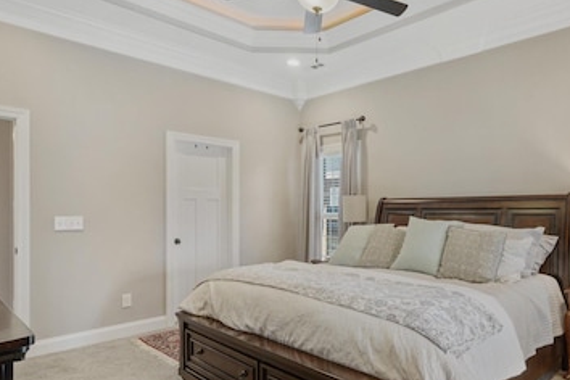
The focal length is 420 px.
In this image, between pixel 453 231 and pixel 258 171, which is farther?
pixel 258 171

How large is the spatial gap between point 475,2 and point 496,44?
0.60m

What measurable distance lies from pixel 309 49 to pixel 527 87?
2.34 metres

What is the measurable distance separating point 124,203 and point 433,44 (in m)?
3.59

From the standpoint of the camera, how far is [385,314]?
2.01 m

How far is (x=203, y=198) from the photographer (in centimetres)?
521

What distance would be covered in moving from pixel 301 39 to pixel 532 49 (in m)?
2.32

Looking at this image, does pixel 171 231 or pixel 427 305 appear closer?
pixel 427 305

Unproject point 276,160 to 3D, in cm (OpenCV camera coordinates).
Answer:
(-7, -39, 579)

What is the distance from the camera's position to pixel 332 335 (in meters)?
2.12

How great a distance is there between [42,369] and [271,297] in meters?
2.30

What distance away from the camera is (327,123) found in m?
5.66

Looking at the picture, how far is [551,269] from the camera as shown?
321 centimetres

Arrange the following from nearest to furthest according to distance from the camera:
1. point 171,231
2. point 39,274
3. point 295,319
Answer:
1. point 295,319
2. point 39,274
3. point 171,231

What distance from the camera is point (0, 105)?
3973 millimetres

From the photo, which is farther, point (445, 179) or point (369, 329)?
point (445, 179)

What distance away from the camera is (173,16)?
4.22m

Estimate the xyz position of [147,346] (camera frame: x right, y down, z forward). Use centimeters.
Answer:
(-126, 149, 418)

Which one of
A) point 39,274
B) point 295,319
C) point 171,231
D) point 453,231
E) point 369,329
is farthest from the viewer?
point 171,231

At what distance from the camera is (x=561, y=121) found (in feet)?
11.1

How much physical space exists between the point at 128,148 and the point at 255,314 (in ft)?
8.84

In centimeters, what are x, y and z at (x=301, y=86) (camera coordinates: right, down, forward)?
(28, -142, 587)

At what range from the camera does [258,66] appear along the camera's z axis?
17.7ft
